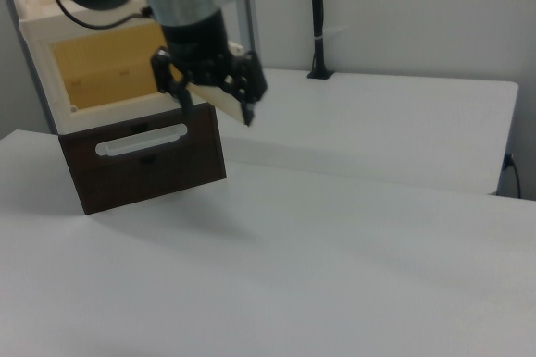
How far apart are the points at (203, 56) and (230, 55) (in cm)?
4.5
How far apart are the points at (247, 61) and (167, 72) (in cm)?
12.7
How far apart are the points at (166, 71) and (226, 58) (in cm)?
10.0
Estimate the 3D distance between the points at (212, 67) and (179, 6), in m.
0.11
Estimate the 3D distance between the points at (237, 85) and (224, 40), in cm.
6.4
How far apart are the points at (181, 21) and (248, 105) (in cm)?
15.3
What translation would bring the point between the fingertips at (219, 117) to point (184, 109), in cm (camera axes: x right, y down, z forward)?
-4.9, -1.1, -0.2
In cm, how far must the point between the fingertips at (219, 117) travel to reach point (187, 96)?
5.3
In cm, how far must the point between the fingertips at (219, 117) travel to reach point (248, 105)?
6.1
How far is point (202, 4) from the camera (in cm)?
61.7
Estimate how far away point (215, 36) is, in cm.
65.8
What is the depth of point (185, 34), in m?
0.64
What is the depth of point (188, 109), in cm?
78.1
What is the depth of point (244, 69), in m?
0.68
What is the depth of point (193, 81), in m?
0.73
